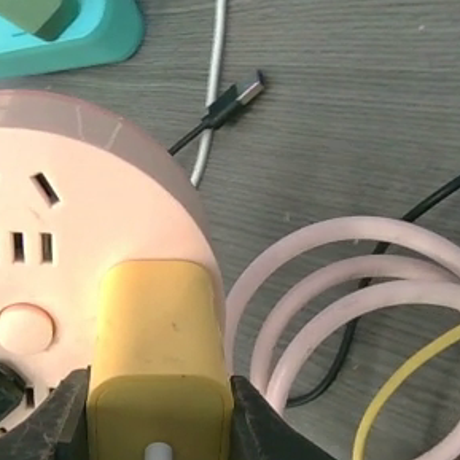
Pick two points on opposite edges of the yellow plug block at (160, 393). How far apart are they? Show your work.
Physical size ≈ 2.7 cm
Edge pixels: (89, 393), (230, 393)
Size in the image = 230 − 89 = 141 px
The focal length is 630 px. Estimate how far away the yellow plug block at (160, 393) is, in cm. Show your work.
Depth = focal length × physical size / size in the image = 630 × 2.7 / 141 = 12.1 cm
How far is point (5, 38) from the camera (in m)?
0.340
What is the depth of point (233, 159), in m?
0.284
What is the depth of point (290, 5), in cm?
26.0
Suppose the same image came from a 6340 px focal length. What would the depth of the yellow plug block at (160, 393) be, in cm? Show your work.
Depth = focal length × physical size / size in the image = 6340 × 2.7 / 141 = 121.4 cm
